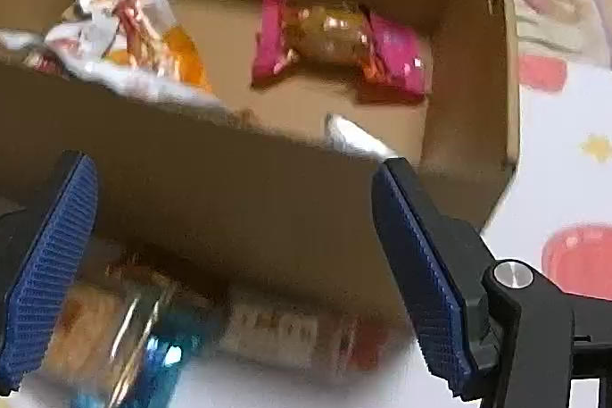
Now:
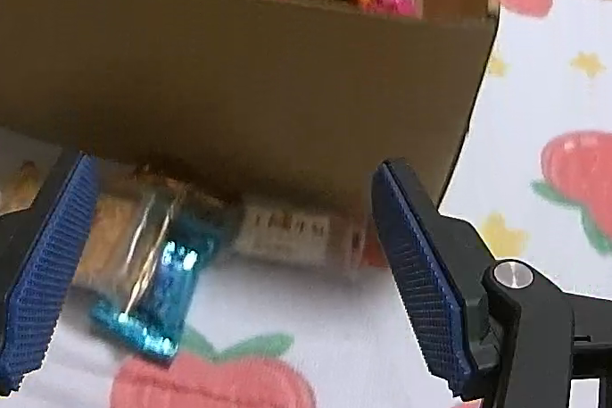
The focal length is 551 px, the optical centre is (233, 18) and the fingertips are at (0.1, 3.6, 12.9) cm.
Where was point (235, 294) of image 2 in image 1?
[219, 391]
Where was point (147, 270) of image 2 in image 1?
[129, 372]
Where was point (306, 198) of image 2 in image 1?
[297, 295]
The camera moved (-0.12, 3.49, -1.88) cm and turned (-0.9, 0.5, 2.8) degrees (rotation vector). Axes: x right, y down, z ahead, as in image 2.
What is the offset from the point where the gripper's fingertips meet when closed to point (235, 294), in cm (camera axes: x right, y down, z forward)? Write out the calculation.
Same point in image 1: (219, 391)
Lens distortion: too large to triangulate
Estimated depth ≈ 21.3 cm
Right of the camera ≈ 0.1 cm
Down from the camera ≈ 11.7 cm
From the fingertips = (right, down, depth) - fingertips = (0.1, 11.7, 21.3) - (0.1, 3.6, 12.9) = (0.0, 8.1, 8.4) cm
Between the fingers? no
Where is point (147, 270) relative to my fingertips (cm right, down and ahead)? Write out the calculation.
Same point in image 1: (129, 372)
Lens distortion: too large to triangulate
Estimated depth ≈ 19.3 cm
Right of the camera ≈ -3.3 cm
Down from the camera ≈ 9.6 cm
From the fingertips = (right, down, depth) - fingertips = (-3.3, 9.6, 19.3) - (0.1, 3.6, 12.9) = (-3.4, 6.0, 6.4) cm
Between the fingers? no
